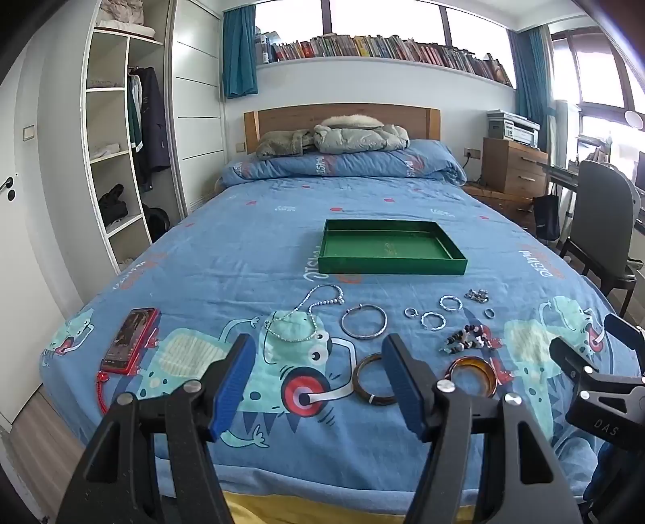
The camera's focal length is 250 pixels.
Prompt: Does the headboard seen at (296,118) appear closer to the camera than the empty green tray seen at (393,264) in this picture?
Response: No.

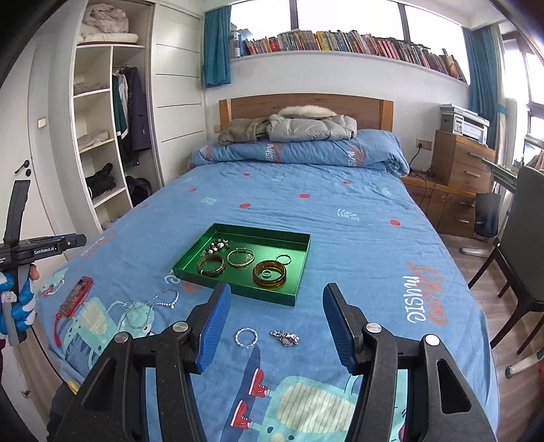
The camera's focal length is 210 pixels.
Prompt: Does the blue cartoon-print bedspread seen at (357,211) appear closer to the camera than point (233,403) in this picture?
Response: No.

